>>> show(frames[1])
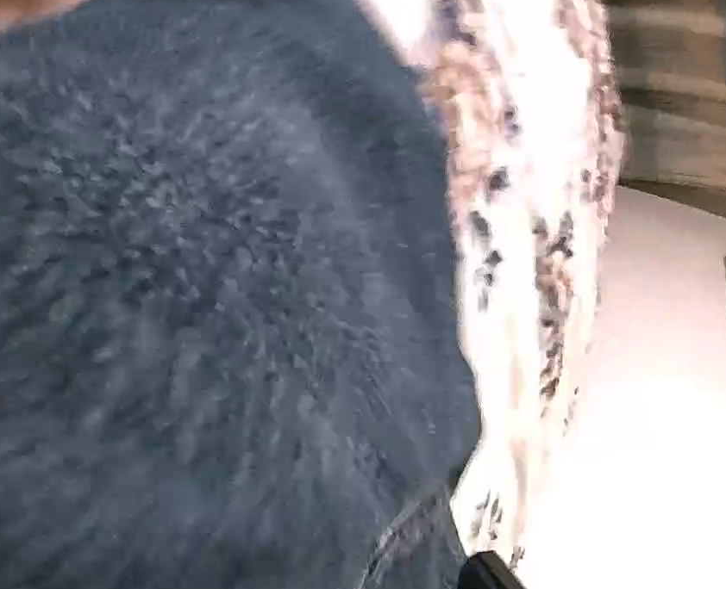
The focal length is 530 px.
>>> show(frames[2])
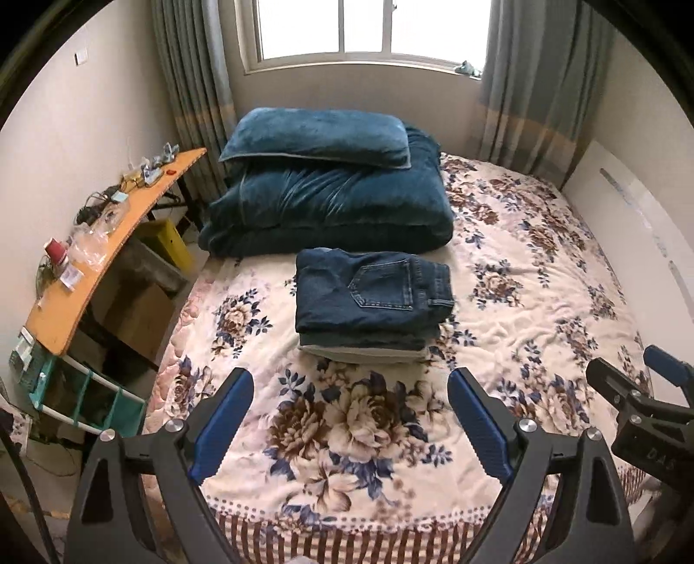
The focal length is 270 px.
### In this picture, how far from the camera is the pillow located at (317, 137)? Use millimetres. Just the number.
853

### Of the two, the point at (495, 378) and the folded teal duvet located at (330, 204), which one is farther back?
folded teal duvet located at (330, 204)

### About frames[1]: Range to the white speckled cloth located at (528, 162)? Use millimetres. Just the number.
390

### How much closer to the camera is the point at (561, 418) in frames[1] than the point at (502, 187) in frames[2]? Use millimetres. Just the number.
579

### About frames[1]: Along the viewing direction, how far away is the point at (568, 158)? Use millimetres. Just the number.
535

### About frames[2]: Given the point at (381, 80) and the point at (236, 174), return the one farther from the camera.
point at (381, 80)

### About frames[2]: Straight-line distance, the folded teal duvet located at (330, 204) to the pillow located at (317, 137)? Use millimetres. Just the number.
284

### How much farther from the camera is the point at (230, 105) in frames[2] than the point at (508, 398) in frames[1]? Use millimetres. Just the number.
976

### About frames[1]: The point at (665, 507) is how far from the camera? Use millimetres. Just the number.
620

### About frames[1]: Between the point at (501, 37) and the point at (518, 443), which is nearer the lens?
point at (501, 37)

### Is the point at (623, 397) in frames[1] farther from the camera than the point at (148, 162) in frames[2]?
no

